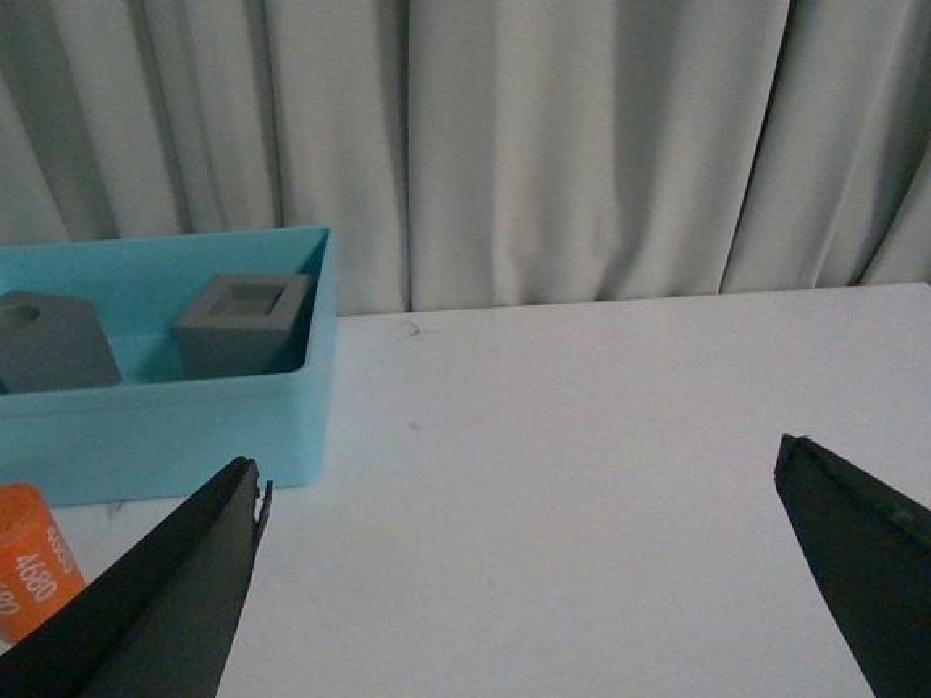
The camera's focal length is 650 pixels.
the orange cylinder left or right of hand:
Left.
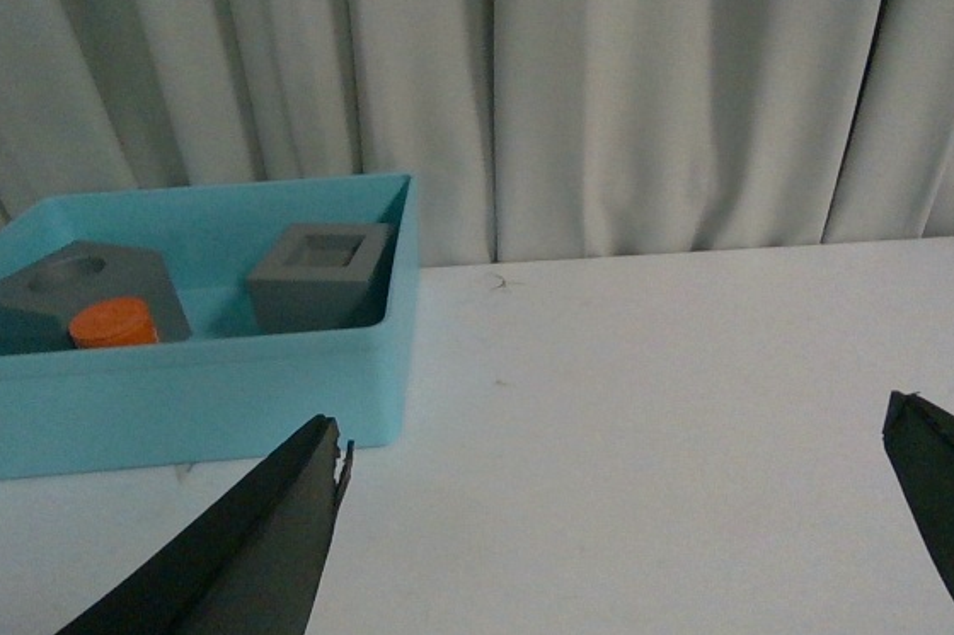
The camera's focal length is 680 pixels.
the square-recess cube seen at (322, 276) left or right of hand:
Left.
